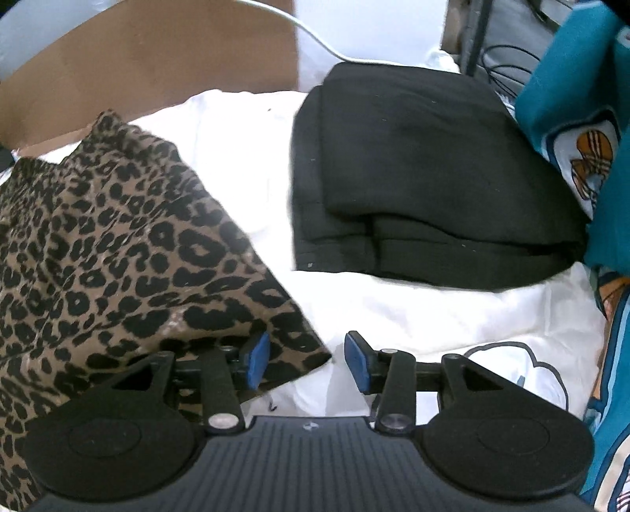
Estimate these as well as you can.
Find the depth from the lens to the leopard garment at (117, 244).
Somewhere near 20.9 cm.
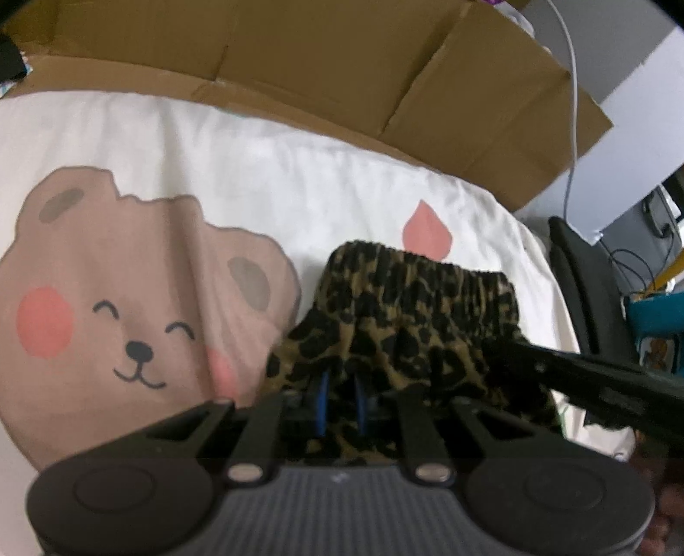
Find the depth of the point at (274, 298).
Somewhere near 17.8 cm.
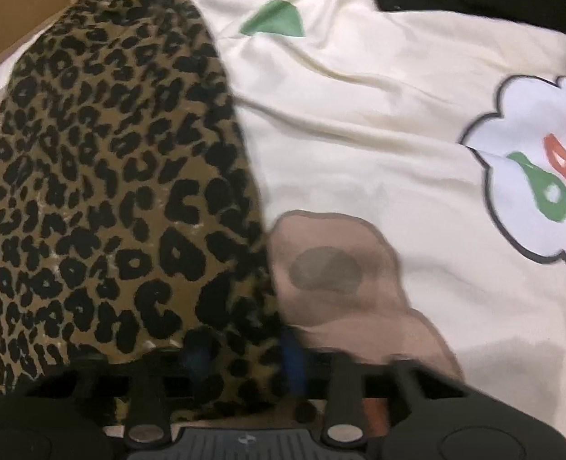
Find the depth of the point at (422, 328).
Somewhere near 13.6 cm.
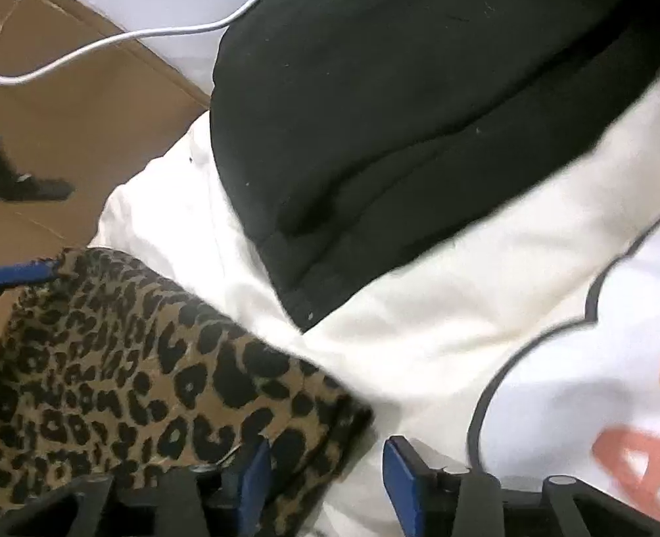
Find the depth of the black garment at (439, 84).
Somewhere near 18.6 cm.
